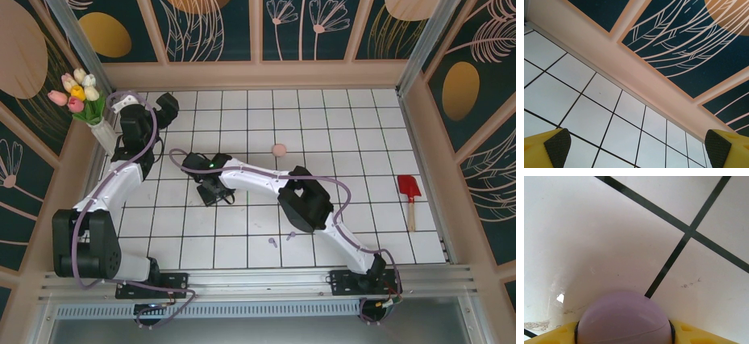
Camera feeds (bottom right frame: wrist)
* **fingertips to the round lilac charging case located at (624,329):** 2.0 centimeters
